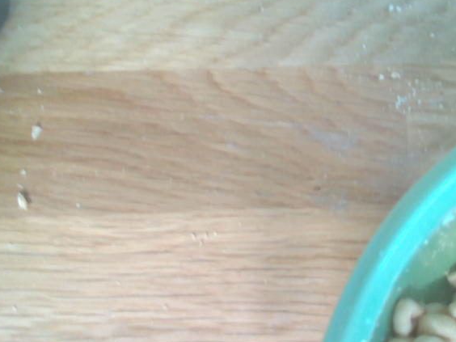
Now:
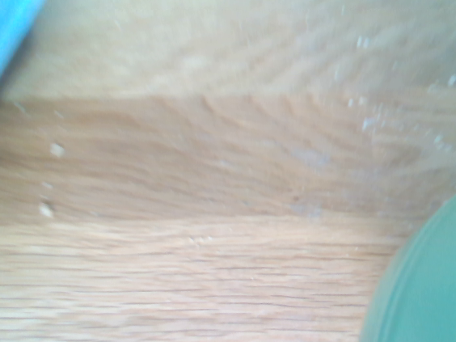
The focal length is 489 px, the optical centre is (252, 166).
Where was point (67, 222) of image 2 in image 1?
[48, 215]
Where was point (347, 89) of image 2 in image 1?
[376, 61]
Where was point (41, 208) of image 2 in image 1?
[17, 199]
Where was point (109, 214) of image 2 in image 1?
[97, 206]
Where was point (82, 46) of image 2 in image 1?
[70, 12]
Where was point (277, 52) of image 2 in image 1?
[295, 19]
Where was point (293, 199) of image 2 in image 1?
[314, 189]
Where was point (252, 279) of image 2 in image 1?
[265, 283]
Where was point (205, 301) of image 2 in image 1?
[209, 309]
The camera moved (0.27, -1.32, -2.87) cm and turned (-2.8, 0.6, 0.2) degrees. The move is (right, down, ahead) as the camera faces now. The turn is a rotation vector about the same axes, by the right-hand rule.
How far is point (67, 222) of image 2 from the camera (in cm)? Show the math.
Same point in image 1: (48, 215)
Lens distortion: small
Corrected for the turn = (48, 215) rotated by (2.8, -0.6, -0.2) degrees = (43, 192)
Shift in y = 192 - 222 = -30 px
Pixels from centre = 192 - 166 = 26 px
Depth = (focal length * move down - pixels from centre * move ahead) / shift = (489 * (-1.32) - 26 * (-2.87)) / (-30) = (-645.48 - (-74.62)) / (-30) = -570.86 / (-30) = 19.0 cm
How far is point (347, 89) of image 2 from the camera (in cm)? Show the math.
Same point in image 1: (376, 61)
Lens distortion: small
Corrected for the turn = (376, 61) rotated by (2.8, -0.6, -0.2) degrees = (372, 36)
Shift in y = 36 - 89 = -53 px
Pixels from centre = 36 - 166 = -130 px
Depth = (focal length * move down - pixels from centre * move ahead) / shift = (489 * (-1.32) - (-130) * (-2.87)) / (-53) = (-645.48 - 373.1) / (-53) = -1018.58 / (-53) = 19.2 cm
